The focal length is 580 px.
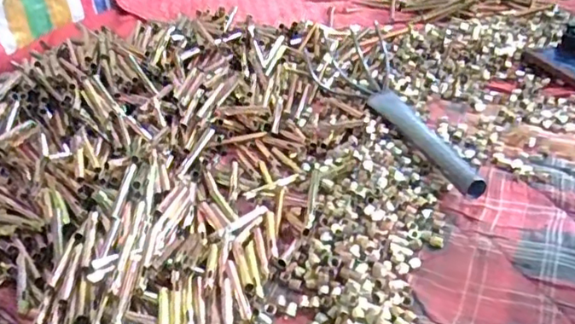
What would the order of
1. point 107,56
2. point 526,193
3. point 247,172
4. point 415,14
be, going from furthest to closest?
point 415,14 > point 107,56 > point 247,172 > point 526,193

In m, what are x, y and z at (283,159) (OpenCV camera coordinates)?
(-0.004, -0.003, 0.668)

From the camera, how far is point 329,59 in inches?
31.64

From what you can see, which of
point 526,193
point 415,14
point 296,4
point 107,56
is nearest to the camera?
point 526,193

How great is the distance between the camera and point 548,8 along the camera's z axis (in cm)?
91.1

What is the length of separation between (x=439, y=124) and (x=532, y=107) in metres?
0.119

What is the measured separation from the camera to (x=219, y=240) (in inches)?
21.88

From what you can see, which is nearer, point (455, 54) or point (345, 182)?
point (345, 182)

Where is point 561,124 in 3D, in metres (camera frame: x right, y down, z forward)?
(0.313, -0.043, 0.657)

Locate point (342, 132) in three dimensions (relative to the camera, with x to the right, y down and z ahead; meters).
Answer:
(0.065, -0.035, 0.679)

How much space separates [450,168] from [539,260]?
0.411 ft

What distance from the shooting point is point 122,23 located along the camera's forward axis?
1.103 m

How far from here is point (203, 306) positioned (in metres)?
0.470

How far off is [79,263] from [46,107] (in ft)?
0.767

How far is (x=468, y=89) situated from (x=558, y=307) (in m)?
0.355

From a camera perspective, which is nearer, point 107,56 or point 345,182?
point 345,182

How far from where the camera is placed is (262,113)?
2.368 ft

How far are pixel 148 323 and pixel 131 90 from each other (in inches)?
13.71

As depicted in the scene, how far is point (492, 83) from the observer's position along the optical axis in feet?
2.453

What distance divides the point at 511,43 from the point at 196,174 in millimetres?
470

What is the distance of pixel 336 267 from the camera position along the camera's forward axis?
0.503 metres

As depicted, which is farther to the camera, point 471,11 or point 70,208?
point 471,11

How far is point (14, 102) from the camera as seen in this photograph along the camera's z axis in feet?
2.185
